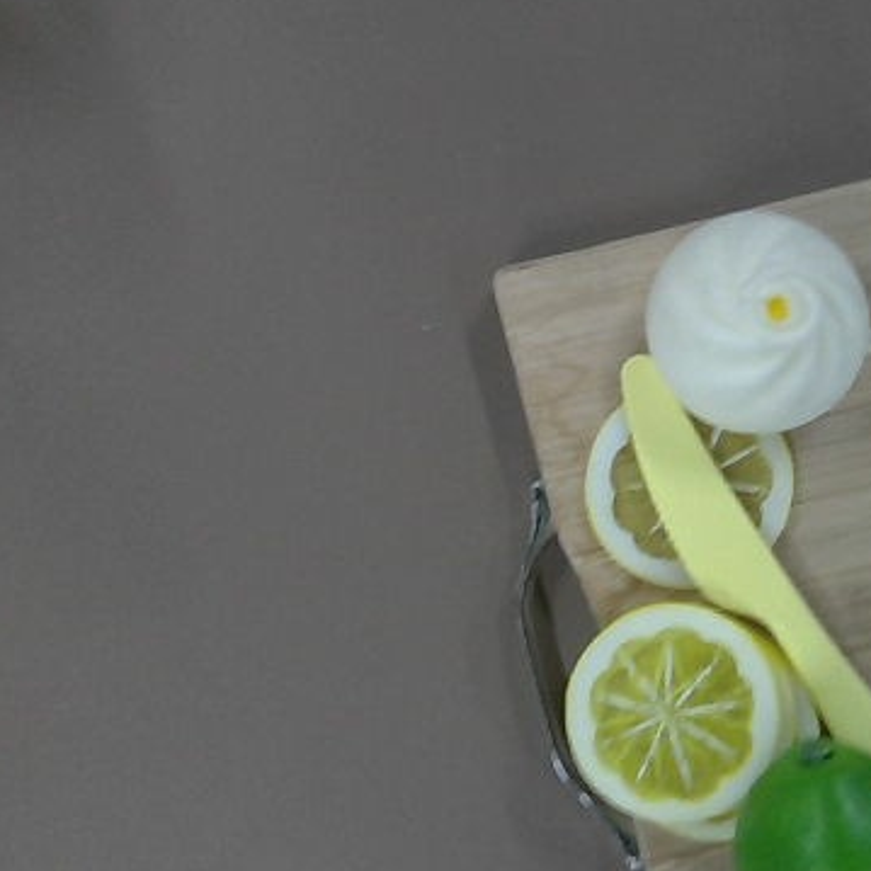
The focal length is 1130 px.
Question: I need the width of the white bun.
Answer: Around 0.06 meters across.

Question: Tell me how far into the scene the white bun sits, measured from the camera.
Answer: Looks like 0.28 meters.

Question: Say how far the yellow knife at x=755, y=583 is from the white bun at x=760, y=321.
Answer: Best guess: 0.08 meters.

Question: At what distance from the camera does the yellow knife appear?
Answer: Depth: 0.31 meters.

